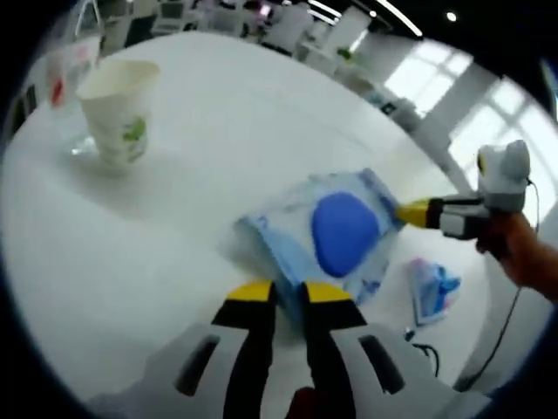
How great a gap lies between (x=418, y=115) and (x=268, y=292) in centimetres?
231.2

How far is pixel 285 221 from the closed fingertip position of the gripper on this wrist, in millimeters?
46

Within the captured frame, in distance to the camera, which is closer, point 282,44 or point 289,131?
point 289,131

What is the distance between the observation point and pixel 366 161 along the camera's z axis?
12.41 inches

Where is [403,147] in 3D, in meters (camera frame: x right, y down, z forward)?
(0.449, -0.223, 0.587)

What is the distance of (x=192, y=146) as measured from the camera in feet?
0.52

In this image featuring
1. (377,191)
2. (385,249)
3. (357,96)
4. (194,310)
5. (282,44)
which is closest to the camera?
(194,310)

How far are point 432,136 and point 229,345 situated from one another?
1.53m

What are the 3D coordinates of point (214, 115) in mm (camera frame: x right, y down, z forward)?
(-88, -110, 197)

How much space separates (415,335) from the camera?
151mm

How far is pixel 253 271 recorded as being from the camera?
0.12 metres

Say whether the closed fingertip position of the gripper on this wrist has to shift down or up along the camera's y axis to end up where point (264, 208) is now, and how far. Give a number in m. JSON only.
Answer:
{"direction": "up", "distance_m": 0.048}

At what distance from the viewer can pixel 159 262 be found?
0.10m

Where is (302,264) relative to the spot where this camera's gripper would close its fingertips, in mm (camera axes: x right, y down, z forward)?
(15, -6, 11)

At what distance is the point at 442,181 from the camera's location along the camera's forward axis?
80.9 cm

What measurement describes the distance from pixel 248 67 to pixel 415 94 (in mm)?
3529

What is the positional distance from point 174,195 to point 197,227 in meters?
0.03

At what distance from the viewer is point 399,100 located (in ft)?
6.34

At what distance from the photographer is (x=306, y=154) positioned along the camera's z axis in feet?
0.77

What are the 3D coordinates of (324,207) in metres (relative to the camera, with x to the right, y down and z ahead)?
(0.037, 0.002, 0.176)

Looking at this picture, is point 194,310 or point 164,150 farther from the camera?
point 164,150

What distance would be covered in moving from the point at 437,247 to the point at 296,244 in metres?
0.36

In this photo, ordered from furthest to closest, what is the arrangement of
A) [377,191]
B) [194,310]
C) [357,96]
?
[357,96], [377,191], [194,310]

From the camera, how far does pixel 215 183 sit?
0.15 metres

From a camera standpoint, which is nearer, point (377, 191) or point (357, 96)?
point (377, 191)

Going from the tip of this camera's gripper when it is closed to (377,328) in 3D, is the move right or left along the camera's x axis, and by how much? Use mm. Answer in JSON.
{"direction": "right", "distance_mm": 39}

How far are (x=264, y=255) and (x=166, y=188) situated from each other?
0.09m
